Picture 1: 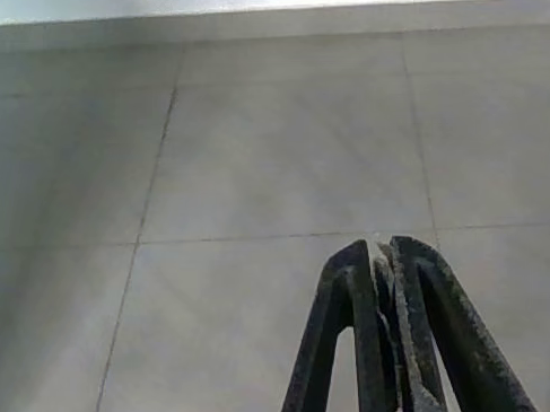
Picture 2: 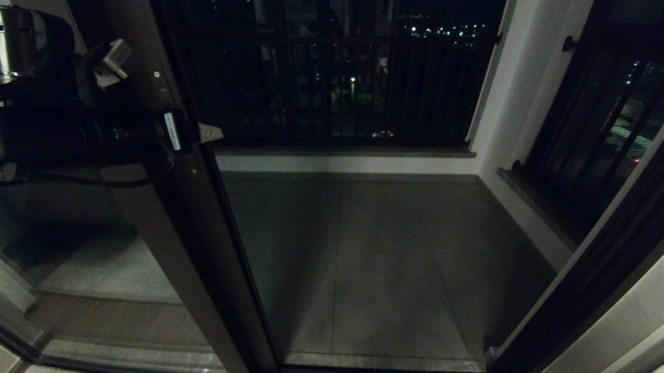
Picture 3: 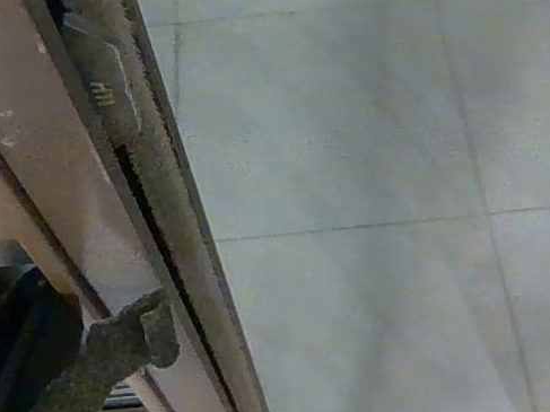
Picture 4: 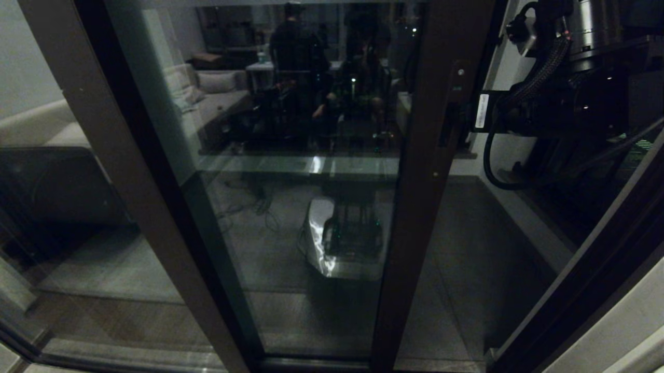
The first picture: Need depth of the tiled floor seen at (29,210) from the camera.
Maybe 1.56 metres.
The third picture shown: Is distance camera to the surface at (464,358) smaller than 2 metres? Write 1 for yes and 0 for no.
1
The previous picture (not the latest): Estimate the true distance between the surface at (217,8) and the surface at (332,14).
Approximately 0.26 metres.
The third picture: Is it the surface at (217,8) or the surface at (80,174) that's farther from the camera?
It's the surface at (217,8).
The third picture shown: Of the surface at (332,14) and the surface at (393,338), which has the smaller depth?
Going with the surface at (393,338).
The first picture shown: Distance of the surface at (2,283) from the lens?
Somewhere near 1.41 metres.
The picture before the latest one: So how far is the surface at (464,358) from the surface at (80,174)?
Estimated: 1.14 metres.
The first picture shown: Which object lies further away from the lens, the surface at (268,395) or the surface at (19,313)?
Farther: the surface at (19,313)
